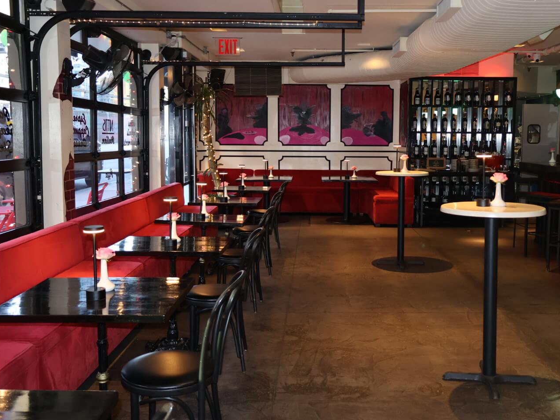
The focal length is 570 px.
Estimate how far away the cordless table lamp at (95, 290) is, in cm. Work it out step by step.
Edges: (93, 225), (94, 302)
Real size ≈ 40.2 cm
Size in the image = √((94 - 93)² + (302 - 225)²) = 77 px
Depth = focal length · real size / size in the image = 570 · 40.2 / 77 = 297.6 cm
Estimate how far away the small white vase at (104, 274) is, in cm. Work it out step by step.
Edges: (100, 259), (110, 291)
Real size ≈ 18.1 cm
Size in the image = √((110 - 100)² + (291 - 259)²) = 34 px
Depth = focal length · real size / size in the image = 570 · 18.1 / 34 = 303.4 cm
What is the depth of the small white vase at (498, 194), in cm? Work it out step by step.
Edges: (496, 183), (501, 207)
Real size ≈ 16.1 cm
Size in the image = √((501 - 496)² + (207 - 183)²) = 25 px
Depth = focal length · real size / size in the image = 570 · 16.1 / 25 = 367.1 cm
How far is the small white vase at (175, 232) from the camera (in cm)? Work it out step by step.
Edges: (172, 220), (177, 242)
Real size ≈ 17.1 cm
Size in the image = √((177 - 172)² + (242 - 220)²) = 23 px
Depth = focal length · real size / size in the image = 570 · 17.1 / 23 = 423.8 cm
